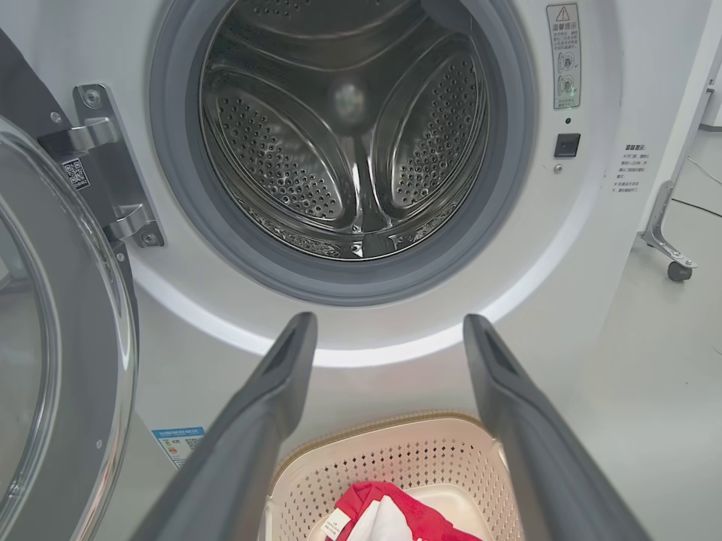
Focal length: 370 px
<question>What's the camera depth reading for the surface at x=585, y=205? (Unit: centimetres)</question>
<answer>34.1</answer>
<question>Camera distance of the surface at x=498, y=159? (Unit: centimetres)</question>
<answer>33.8</answer>
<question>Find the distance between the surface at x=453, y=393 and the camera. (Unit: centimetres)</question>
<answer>46.9</answer>
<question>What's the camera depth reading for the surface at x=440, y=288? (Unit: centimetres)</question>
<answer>40.7</answer>
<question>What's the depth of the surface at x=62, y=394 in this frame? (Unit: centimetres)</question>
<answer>24.4</answer>
